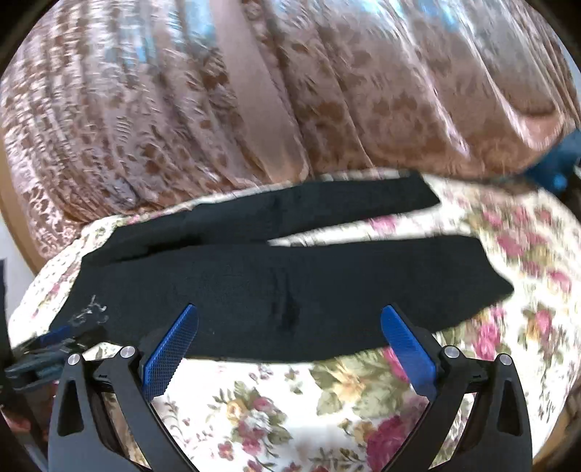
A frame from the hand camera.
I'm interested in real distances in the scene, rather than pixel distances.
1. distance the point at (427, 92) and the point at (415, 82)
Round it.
3 centimeters
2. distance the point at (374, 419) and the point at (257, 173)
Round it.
57 centimeters
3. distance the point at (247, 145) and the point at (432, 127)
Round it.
45 centimeters
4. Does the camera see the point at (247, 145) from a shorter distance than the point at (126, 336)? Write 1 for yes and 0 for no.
0
